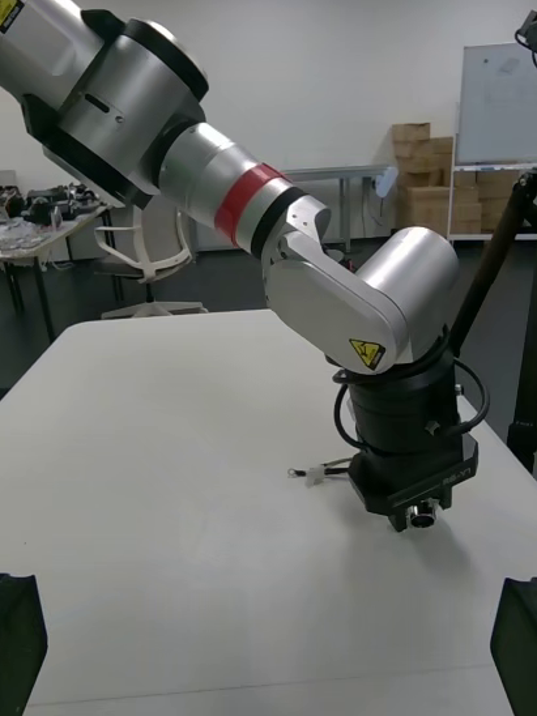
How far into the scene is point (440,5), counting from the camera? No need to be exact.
It's about 428 cm away.
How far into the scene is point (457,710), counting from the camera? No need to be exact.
It's about 34 cm away.
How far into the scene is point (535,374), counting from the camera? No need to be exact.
It's about 88 cm away.
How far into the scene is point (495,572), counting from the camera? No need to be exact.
It's about 45 cm away.
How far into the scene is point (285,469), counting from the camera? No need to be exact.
It's about 61 cm away.
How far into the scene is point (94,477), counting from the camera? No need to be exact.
It's about 62 cm away.
